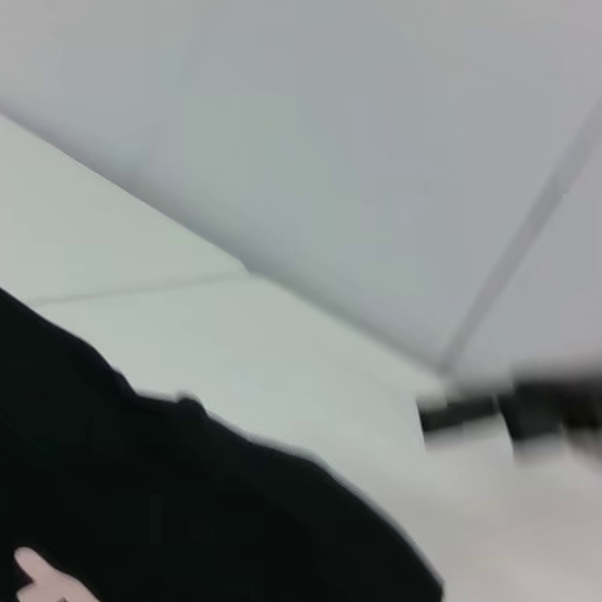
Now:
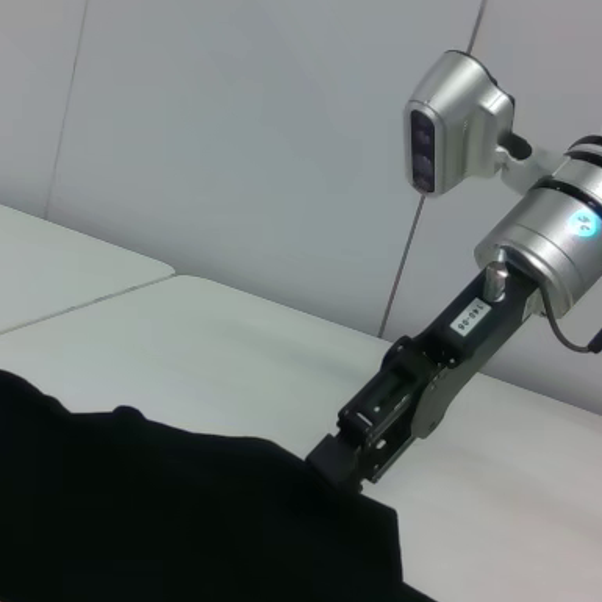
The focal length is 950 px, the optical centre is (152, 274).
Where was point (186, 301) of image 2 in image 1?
[255, 303]
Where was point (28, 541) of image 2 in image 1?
[85, 514]
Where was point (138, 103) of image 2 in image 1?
[248, 98]
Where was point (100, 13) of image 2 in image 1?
[231, 0]
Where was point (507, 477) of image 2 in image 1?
[550, 553]
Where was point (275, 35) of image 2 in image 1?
[403, 59]
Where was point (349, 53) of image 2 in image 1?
[474, 93]
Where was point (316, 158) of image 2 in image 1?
[416, 190]
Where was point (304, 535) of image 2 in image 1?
[348, 568]
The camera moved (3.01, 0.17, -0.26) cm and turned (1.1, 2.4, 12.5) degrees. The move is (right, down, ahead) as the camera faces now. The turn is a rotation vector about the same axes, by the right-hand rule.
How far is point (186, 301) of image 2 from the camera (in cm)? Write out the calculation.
In image 1: (255, 303)
Lens distortion: small
Corrected for the turn = (255, 303) rotated by (-1.1, -2.4, -12.5) degrees = (221, 302)
Parallax in x = 221 − 186 = 35 px
Pixels from centre = 221 − 152 = 69 px
Depth = (focal length × move right − pixels from centre × move ahead) / parallax = (950 × 3.01 − 69 × (-0.26)) / 35 = (2859.5 − (-17.94)) / 35 = 2877.44 / 35 = 82.2 cm
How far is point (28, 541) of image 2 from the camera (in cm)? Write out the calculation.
In image 1: (85, 514)
Lens distortion: small
Corrected for the turn = (85, 514) rotated by (-1.1, -2.4, -12.5) degrees = (101, 547)
Parallax in x = 101 − 28 = 73 px
Pixels from centre = 101 − 152 = -51 px
Depth = (focal length × move right − pixels from centre × move ahead) / parallax = (950 × 3.01 − (-51) × (-0.26)) / 73 = (2859.5 − 13.26) / 73 = 2846.24 / 73 = 39.0 cm
